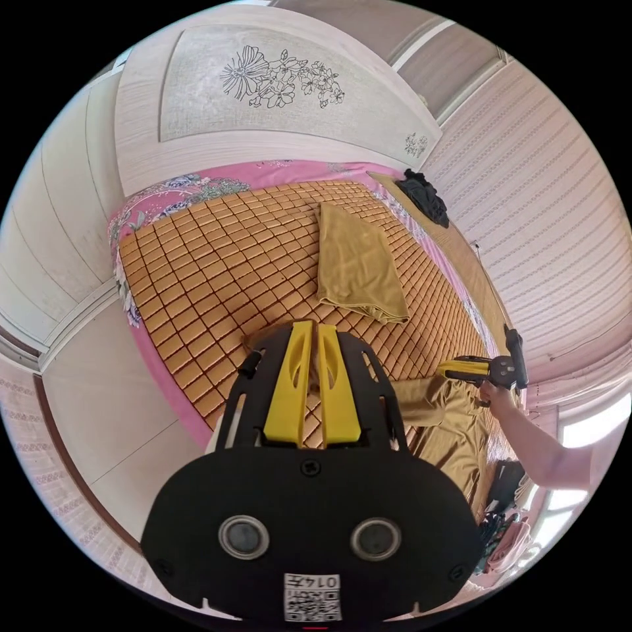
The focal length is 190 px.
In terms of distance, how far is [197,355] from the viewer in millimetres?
234

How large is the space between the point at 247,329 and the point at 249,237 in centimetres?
19.5

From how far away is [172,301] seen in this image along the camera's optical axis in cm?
24.2

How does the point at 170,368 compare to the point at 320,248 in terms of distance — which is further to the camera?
the point at 320,248

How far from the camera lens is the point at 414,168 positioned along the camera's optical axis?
1123 mm

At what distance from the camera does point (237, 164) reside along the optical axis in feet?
1.361

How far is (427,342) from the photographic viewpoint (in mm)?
450

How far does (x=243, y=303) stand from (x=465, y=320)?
83.1 cm

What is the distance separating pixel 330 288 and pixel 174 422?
0.342 m

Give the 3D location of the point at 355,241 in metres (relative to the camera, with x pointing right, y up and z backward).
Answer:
(0.099, 0.209, -0.452)

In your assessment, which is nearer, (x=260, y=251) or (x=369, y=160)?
(x=260, y=251)

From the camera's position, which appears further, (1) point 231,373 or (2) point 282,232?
(2) point 282,232

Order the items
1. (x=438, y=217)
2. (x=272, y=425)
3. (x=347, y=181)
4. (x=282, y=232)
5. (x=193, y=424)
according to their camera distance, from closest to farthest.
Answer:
(x=272, y=425)
(x=193, y=424)
(x=282, y=232)
(x=347, y=181)
(x=438, y=217)

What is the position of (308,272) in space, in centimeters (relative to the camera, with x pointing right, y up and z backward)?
(-1.9, 9.9, -36.4)

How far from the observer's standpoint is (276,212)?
395 mm

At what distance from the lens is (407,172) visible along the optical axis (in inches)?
41.52

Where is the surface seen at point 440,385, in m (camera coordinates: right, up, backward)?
(0.307, -0.158, -0.386)

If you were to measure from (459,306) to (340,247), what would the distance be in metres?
0.611

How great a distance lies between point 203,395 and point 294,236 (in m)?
0.357

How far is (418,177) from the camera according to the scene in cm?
101.0

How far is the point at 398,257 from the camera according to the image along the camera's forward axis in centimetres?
54.5

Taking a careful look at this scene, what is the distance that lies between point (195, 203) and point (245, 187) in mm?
147

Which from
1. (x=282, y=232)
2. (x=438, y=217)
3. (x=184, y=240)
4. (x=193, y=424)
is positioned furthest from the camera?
(x=438, y=217)
